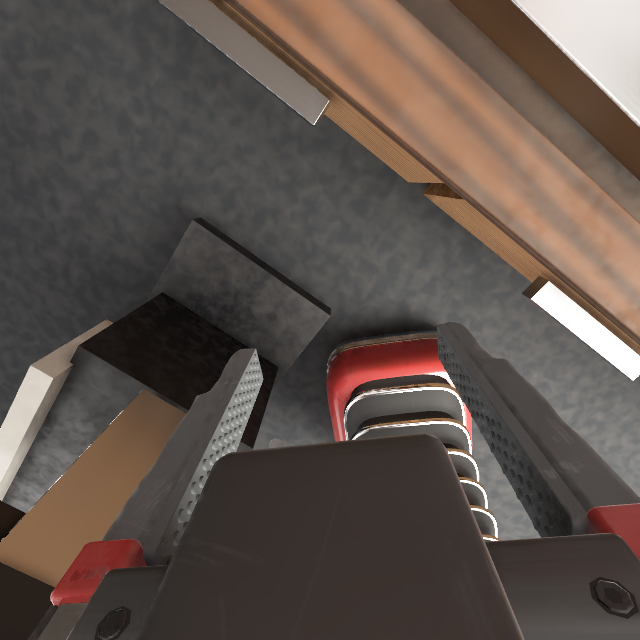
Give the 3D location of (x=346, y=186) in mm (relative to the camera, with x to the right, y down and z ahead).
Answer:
(81, -410, 1127)

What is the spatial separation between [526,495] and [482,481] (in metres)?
1.668

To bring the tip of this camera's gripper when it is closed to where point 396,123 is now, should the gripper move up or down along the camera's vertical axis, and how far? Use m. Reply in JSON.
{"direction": "up", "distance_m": 0.153}

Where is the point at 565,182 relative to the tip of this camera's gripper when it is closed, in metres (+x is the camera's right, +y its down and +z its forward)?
(0.166, -0.115, 0.098)

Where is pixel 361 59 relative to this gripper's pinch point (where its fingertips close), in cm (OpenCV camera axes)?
(1.6, -18.9, 7.8)

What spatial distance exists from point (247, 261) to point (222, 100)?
46.5cm

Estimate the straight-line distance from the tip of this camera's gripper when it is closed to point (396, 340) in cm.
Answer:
107.0

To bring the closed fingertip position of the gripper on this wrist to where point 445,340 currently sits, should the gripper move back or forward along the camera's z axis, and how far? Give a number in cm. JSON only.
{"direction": "back", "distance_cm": 2.0}

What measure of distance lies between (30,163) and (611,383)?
82.25 inches

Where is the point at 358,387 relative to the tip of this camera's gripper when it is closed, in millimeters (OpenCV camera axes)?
(103, 187, 929)

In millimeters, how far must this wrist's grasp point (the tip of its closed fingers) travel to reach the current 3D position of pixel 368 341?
1080

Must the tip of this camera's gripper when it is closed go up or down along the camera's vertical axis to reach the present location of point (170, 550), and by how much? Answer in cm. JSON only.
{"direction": "down", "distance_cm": 3.6}

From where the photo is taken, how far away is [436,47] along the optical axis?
241 millimetres

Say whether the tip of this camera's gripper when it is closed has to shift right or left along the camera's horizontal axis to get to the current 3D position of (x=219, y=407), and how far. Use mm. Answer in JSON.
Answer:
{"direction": "left", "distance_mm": 46}

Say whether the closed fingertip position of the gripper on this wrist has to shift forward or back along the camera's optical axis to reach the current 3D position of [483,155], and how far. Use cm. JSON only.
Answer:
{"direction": "forward", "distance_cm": 9.5}

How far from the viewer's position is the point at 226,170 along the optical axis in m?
1.127

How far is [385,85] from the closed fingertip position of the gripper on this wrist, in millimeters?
196

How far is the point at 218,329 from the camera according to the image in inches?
46.32

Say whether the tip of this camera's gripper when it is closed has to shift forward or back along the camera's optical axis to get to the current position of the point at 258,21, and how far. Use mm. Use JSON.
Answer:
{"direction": "forward", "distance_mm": 77}

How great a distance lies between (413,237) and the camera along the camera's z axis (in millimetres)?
1172
